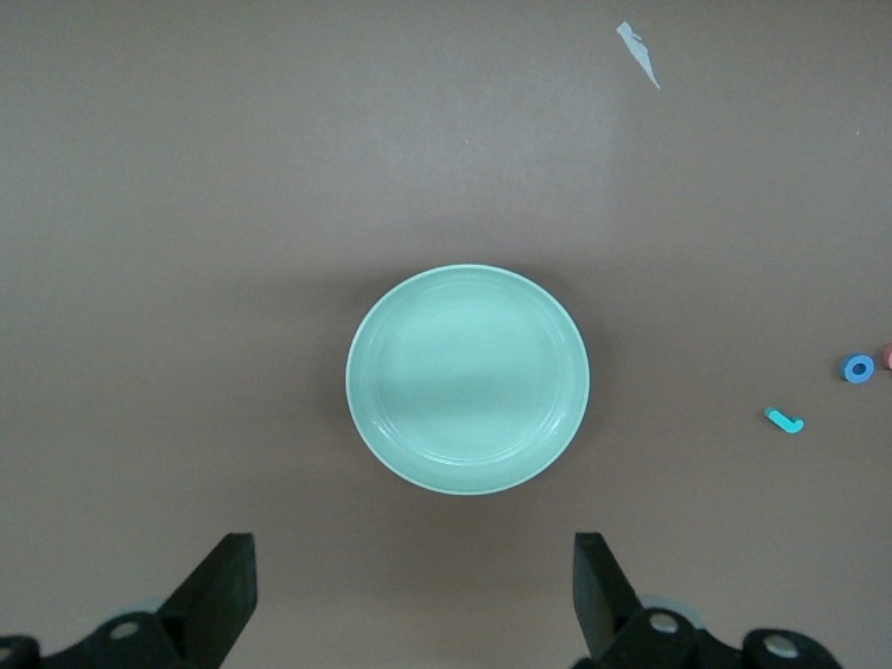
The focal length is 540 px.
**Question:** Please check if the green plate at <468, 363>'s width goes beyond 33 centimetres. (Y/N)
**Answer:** N.

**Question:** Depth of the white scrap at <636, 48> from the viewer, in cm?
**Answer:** 39.9 centimetres.

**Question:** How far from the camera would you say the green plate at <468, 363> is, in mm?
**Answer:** 457 millimetres or so.

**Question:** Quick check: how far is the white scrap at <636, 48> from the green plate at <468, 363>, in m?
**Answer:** My estimate is 0.273 metres.

